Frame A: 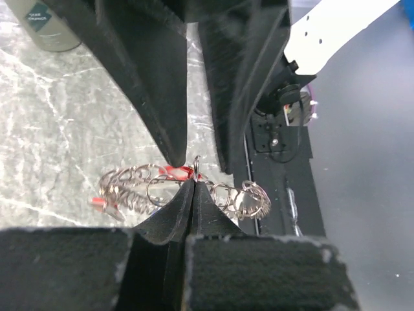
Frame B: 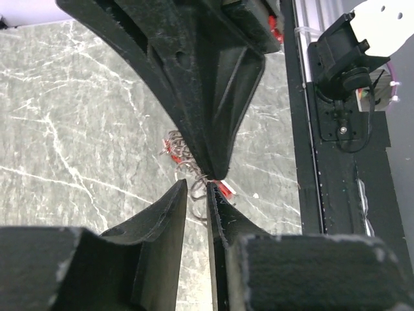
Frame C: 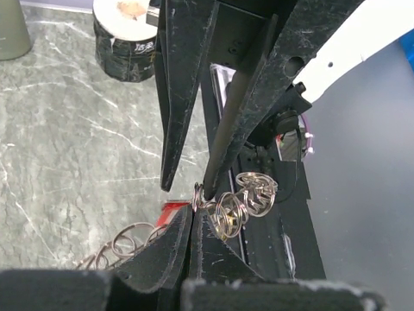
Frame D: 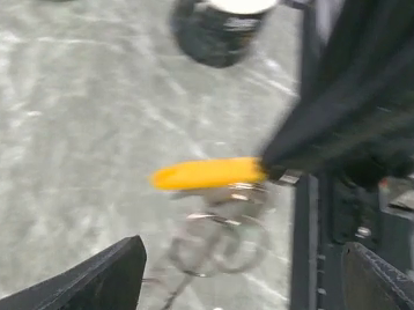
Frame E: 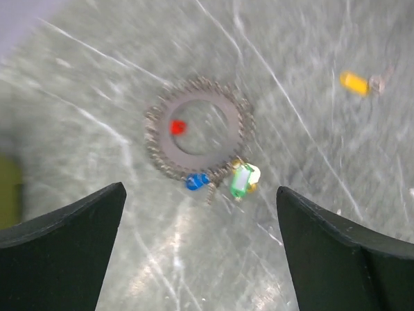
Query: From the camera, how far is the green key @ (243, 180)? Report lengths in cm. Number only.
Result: 38.9
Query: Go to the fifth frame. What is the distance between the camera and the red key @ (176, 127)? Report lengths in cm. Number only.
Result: 41.0
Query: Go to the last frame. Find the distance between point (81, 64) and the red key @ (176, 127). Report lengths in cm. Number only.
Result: 19.6
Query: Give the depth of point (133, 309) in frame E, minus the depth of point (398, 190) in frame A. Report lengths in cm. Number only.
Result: -12.0
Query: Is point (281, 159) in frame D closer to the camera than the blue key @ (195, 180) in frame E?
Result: Yes.
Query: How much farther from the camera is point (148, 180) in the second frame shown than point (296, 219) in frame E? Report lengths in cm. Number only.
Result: 36.2
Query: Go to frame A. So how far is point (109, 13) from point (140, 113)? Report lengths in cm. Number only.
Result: 4.3
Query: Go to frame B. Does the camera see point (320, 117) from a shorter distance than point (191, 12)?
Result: No.
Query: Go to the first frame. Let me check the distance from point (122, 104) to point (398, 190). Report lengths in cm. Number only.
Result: 55.1
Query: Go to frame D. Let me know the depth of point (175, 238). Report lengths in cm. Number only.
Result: 44.6
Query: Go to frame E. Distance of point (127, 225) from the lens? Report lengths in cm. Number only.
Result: 38.9
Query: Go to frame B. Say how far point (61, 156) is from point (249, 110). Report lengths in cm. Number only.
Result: 39.2
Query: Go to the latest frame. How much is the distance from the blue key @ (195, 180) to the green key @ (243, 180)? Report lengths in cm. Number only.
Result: 6.9
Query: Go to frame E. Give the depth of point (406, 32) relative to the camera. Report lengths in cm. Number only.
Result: 41.9
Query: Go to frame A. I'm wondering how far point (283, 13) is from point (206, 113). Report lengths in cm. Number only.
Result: 37.8
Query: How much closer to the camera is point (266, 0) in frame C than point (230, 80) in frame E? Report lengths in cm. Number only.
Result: 28.0
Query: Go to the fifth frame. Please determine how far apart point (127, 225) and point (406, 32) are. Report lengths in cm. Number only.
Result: 51.7
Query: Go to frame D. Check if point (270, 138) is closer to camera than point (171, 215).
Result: Yes.
